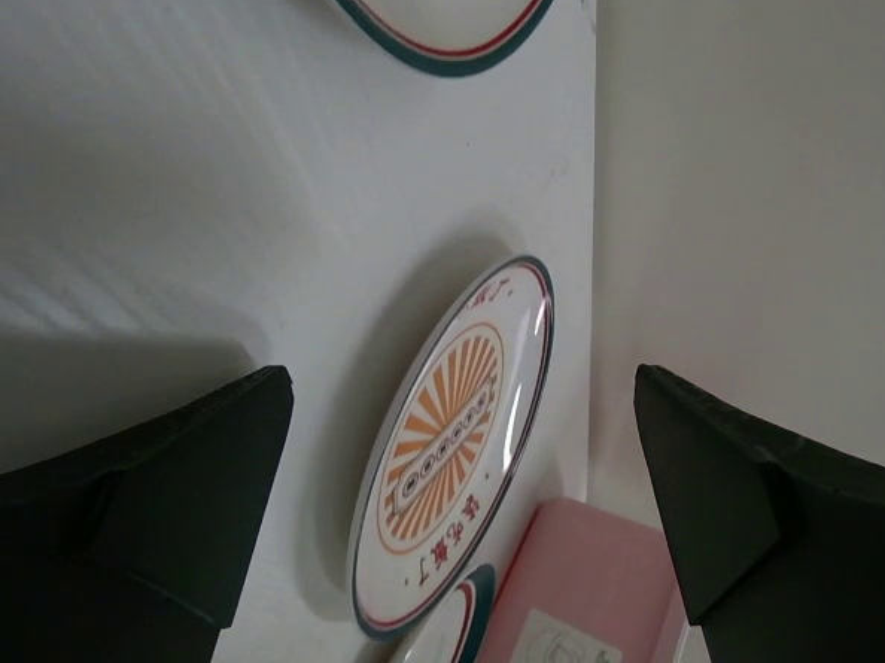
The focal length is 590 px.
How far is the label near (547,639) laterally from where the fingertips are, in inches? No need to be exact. 2 right
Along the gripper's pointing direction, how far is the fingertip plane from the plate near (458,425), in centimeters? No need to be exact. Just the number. 5
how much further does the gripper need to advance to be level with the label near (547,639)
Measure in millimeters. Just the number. 8
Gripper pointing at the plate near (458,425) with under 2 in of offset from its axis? no
